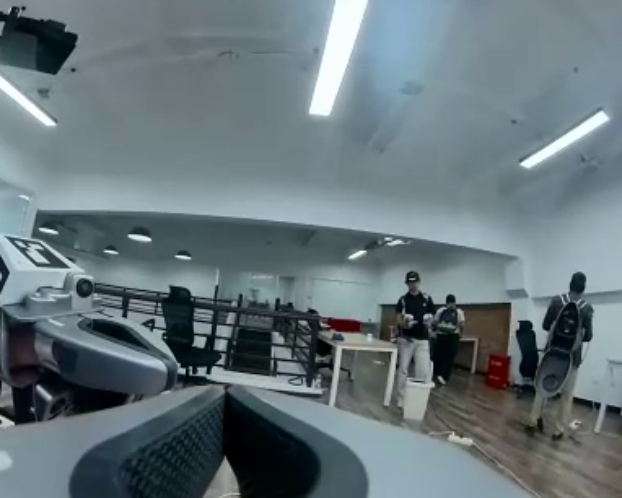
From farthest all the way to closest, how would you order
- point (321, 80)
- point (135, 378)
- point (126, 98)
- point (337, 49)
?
point (126, 98), point (321, 80), point (337, 49), point (135, 378)

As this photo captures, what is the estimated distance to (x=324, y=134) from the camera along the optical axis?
137.49 inches

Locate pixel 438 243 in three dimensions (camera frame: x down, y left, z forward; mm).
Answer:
(-108, -2067, 4049)

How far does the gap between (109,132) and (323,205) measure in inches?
140.02

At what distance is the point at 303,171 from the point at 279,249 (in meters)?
1.894

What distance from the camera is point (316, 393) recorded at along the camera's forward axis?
121.90 inches

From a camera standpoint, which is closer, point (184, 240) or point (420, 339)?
point (420, 339)

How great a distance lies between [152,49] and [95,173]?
2338 millimetres

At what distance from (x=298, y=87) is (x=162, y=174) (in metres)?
2.308

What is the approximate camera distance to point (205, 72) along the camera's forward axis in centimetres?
234.3

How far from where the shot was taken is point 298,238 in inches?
202.58

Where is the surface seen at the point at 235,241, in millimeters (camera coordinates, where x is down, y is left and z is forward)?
(-163, 1501, 4809)

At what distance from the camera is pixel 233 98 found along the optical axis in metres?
2.763

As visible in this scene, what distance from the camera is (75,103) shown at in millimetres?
2171

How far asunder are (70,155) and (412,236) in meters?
5.865

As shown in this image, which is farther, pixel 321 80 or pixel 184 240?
pixel 184 240

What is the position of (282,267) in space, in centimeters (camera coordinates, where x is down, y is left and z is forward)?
(38.0, 56.9, 505.1)

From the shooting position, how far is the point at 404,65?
237.1 cm

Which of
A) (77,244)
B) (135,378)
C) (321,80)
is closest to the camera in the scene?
(135,378)

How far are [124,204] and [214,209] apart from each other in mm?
1506

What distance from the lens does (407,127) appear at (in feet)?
10.903

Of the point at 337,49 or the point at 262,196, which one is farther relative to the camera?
the point at 262,196

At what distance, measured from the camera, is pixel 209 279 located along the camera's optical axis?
4.644 meters
